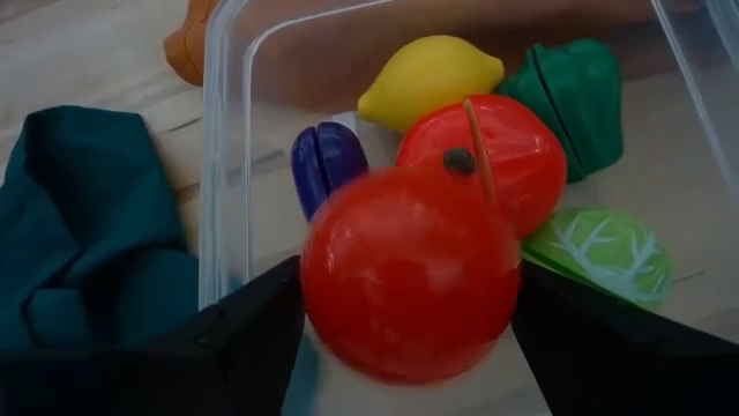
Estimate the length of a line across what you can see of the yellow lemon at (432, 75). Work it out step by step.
Actual span ≈ 5.7 cm
Opposite edges: (358, 110), (483, 52)
Apparent span = √((483 − 358)² + (110 − 52)²) = 138 px
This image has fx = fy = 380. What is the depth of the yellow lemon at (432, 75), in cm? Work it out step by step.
Distance from the camera = focal length × actual span / apparent span = 380 × 5.7 / 138 = 15.7 cm
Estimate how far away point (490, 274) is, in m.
0.08
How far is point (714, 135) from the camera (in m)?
0.17
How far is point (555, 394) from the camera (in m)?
0.08
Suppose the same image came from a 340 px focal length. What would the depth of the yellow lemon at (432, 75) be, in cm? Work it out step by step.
Distance from the camera = focal length × actual span / apparent span = 340 × 5.7 / 138 = 14.0 cm
